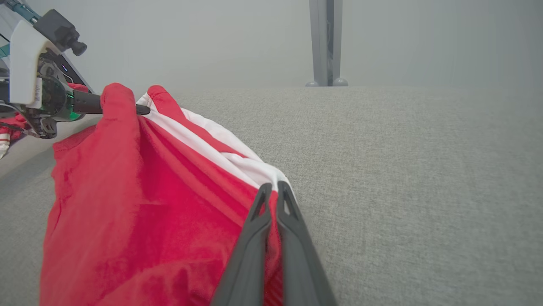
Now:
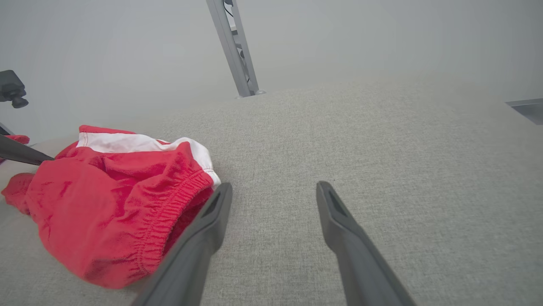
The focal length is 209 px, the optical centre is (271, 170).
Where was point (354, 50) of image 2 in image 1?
[486, 44]
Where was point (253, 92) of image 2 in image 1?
[331, 78]
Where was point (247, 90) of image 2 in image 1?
[325, 72]
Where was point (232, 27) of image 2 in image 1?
out of view
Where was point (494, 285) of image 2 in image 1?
out of view
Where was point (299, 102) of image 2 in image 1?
[431, 113]
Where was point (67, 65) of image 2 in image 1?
[139, 17]
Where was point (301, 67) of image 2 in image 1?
[404, 55]
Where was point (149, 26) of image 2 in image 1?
out of view
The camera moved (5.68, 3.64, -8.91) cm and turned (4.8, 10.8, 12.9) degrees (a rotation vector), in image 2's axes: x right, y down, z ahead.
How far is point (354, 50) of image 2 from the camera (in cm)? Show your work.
Match in image 1: (486, 44)
Lens distortion: too large to triangulate
Depth ≈ 57.0 cm
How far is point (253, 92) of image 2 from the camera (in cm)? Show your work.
Match in image 1: (331, 78)
Lens distortion: small
Corrected for the turn = (331, 78) rotated by (-4.8, -10.8, -12.9) degrees = (271, 94)
Disparity in x = 271 − 253 = 18 px
Pixels from centre = 271 − 271 = 0 px
Depth = (focal length × move right − pixels from centre × move ahead) / disparity = (209 × 5.68 − 0 × (-8.91)) / 18 = (1187.12 − 0) / 18 = 1187.12 / 18 = 66.0 cm
